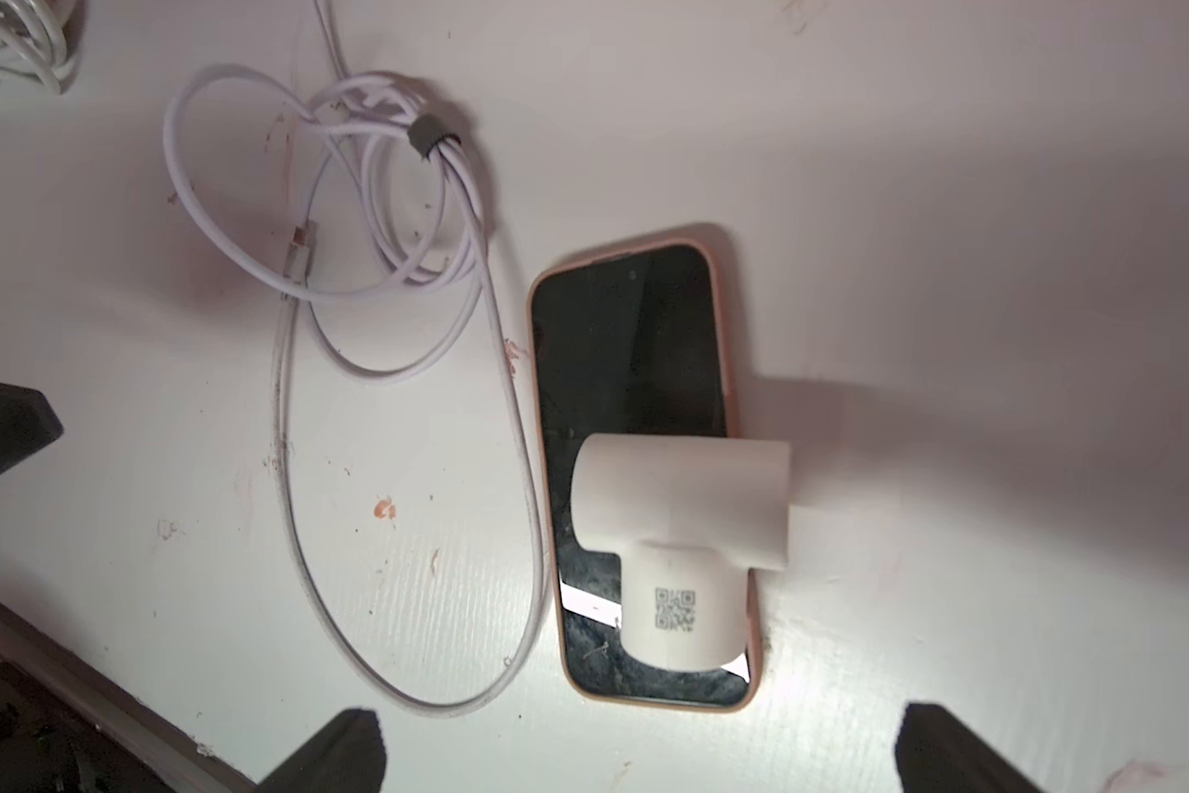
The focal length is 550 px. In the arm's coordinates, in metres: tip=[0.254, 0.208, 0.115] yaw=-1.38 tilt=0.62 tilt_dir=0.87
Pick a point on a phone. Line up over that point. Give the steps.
Phone: pixel (628, 346)
Going straight down, the gripper lands at: (733, 624)
Error right in the image ≈ -0.045 m
Error up in the image ≈ 0.078 m
Image right, in the arm's axes = (cos(yaw), sin(yaw)) = (cos(-1.38), sin(-1.38)) = (0.190, -0.982)
Image up, in the arm's axes = (-sin(yaw), cos(yaw)) = (0.982, 0.190)
Move = error right × image right + error up × image up = -0.045 × (0.190, -0.982) + 0.078 × (0.982, 0.190) = (0.068, 0.059) m
Goal = tip + move = (0.254, 0.208) + (0.068, 0.059) = (0.322, 0.267) m
Length of the move = √(0.068² + 0.059²) = 0.090 m
Lined up to begin with (within 0.02 m)? 0.090 ≥ 0.02, so no
